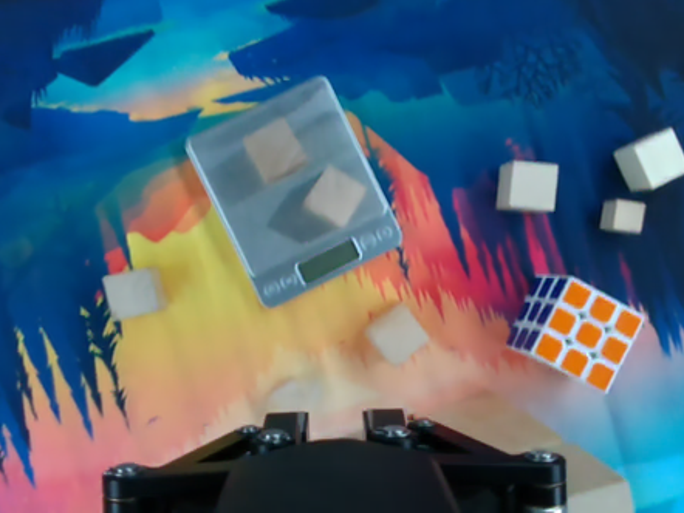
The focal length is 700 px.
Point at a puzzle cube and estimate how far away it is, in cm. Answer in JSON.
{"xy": [574, 328], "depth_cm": 44.1}
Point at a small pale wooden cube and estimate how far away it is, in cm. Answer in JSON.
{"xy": [135, 294], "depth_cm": 44.1}
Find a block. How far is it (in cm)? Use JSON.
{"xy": [650, 159], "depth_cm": 47.1}
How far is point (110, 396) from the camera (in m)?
0.470
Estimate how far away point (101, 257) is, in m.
0.470
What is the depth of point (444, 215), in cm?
49.0
